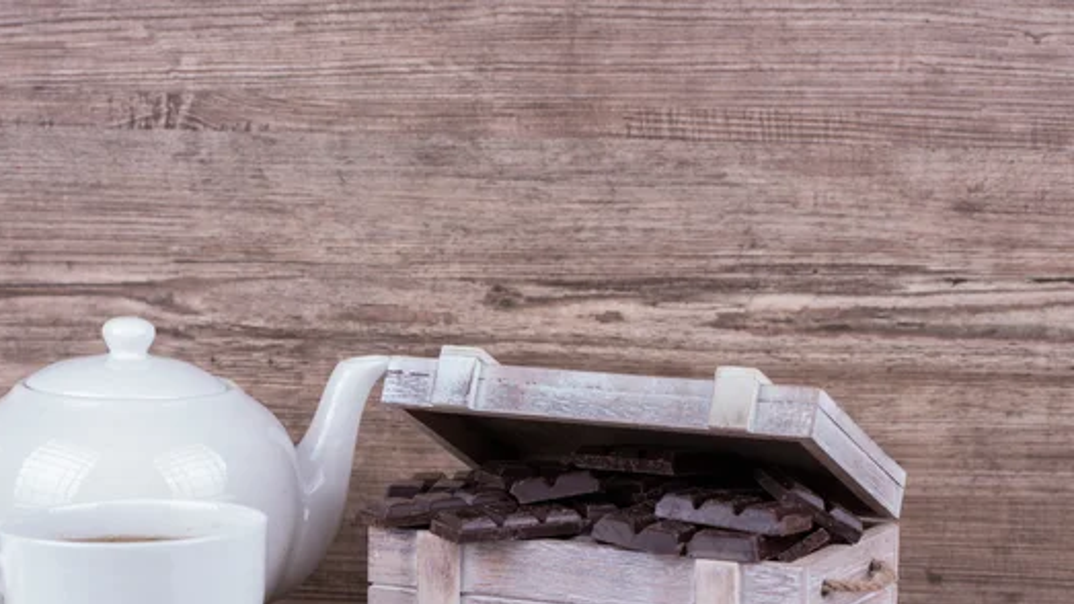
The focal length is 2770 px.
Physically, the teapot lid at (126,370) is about 7.8 centimeters in length.
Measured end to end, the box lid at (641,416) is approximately 19.7 centimeters.
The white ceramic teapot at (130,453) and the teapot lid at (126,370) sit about 4.5 centimeters from each other.
